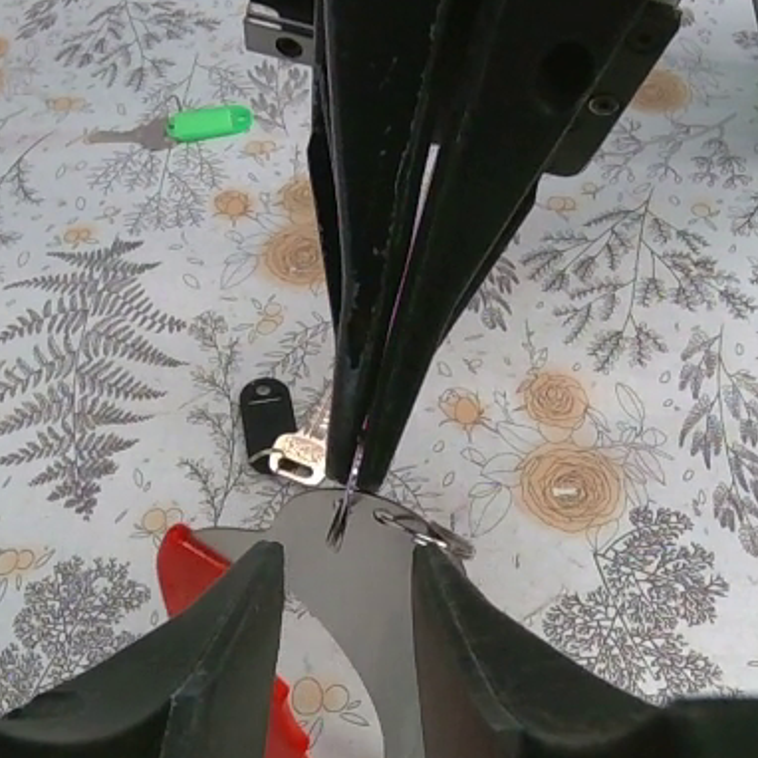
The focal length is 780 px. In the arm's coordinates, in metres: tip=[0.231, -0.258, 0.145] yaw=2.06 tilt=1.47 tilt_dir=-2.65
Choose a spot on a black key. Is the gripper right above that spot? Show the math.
Black key: at (262, 417)
Where the gripper would land: (360, 641)
Error right in the picture ≈ -0.047 m
Error up in the picture ≈ 0.129 m
Picture right, in the arm's axes = (cos(yaw), sin(yaw)) = (cos(2.06), sin(2.06)) = (-0.470, 0.883)
Picture up, in the arm's axes = (-sin(yaw), cos(yaw)) = (-0.883, -0.470)
Move = error right × picture right + error up × picture up = -0.047 × (-0.470, 0.883) + 0.129 × (-0.883, -0.470) = (-0.092, -0.102) m
Target = tip + move = (0.231, -0.258) + (-0.092, -0.102) = (0.139, -0.360) m
Distance to move = √((-0.092)² + (-0.102)²) = 0.137 m
Lined up (within 0.02 m)? 0.137 ≥ 0.02, so no
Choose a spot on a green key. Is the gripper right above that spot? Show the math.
Green key: at (209, 124)
Where the gripper would land: (360, 641)
Error right in the picture ≈ -0.088 m
Error up in the picture ≈ 0.327 m
Picture right, in the arm's axes = (cos(yaw), sin(yaw)) = (cos(2.06), sin(2.06)) = (-0.470, 0.883)
Picture up, in the arm's axes = (-sin(yaw), cos(yaw)) = (-0.883, -0.470)
Move = error right × picture right + error up × picture up = -0.088 × (-0.470, 0.883) + 0.327 × (-0.883, -0.470) = (-0.247, -0.231) m
Target = tip + move = (0.231, -0.258) + (-0.247, -0.231) = (-0.016, -0.489) m
Distance to move = √((-0.247)² + (-0.231)²) = 0.338 m
Lined up (within 0.02 m)? 0.338 ≥ 0.02, so no
